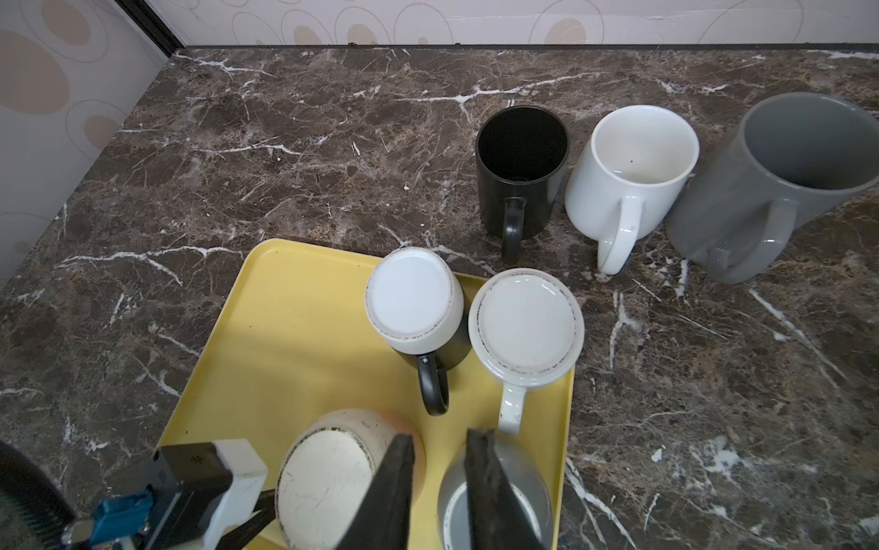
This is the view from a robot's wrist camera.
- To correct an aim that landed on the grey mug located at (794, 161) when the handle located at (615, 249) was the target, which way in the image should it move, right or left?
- left
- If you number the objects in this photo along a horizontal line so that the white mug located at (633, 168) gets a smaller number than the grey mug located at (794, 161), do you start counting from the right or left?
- left
